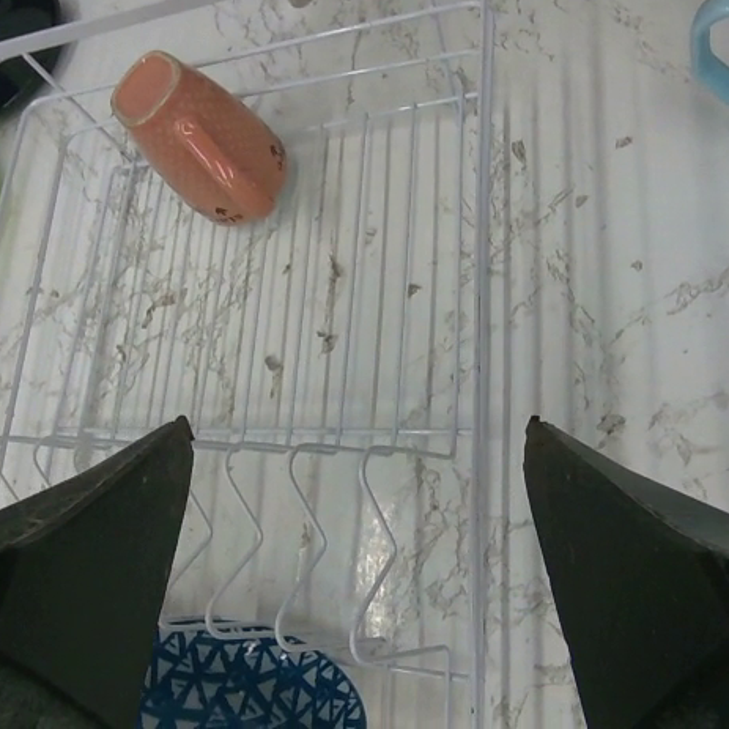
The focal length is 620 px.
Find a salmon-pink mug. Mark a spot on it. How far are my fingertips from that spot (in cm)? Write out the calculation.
Where the fingertips would meet: at (356, 438), depth ≈ 14.9 cm
Salmon-pink mug: at (207, 145), depth ≈ 31.7 cm
Forward = object depth - fingertip depth = 31.7 - 14.9 = 16.8 cm
Right of the fingertips ≈ -7.9 cm
Down from the fingertips ≈ -12.8 cm
Straight-line distance = sqrt(forward^2 + right^2 + down^2) = sqrt(16.8^2 + (-7.9)^2 + (-12.8)^2) = 22.5 cm
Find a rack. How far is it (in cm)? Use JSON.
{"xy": [312, 336], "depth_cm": 36.7}
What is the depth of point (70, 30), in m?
0.336
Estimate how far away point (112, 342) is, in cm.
41.9
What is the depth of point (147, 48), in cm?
48.6
